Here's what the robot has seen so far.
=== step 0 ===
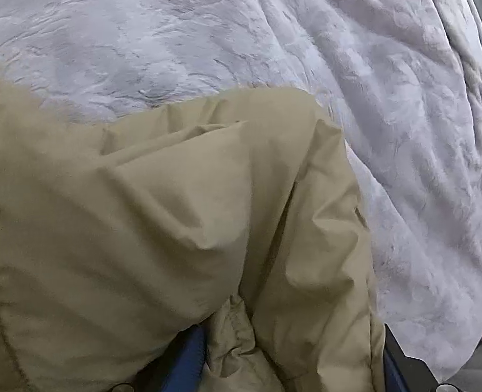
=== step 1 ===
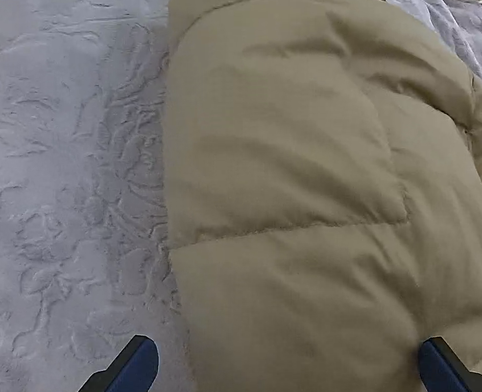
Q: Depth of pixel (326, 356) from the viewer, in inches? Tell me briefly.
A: Pixel (326, 356) appears at a camera distance of 3.6 in.
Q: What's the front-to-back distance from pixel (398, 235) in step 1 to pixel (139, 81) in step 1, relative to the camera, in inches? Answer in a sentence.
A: The distance from the camera to pixel (139, 81) in step 1 exceeds that to pixel (398, 235) in step 1 by 4.0 in.
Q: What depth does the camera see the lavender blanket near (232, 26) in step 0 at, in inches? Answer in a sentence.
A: The range from the camera to the lavender blanket near (232, 26) in step 0 is 7.0 in.
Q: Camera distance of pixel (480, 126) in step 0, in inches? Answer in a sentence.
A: Pixel (480, 126) in step 0 appears at a camera distance of 12.1 in.
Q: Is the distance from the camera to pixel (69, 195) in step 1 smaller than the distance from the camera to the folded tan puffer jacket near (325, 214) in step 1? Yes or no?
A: no
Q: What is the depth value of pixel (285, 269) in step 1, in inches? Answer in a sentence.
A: From the lens, pixel (285, 269) in step 1 is about 3.9 in away.
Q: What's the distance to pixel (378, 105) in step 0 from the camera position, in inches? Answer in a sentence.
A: Measured from the camera, pixel (378, 105) in step 0 is 8.9 in away.
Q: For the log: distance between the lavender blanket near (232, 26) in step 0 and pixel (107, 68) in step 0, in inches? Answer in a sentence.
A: In the real scene, the lavender blanket near (232, 26) in step 0 and pixel (107, 68) in step 0 are separated by 3.2 in, point to point.
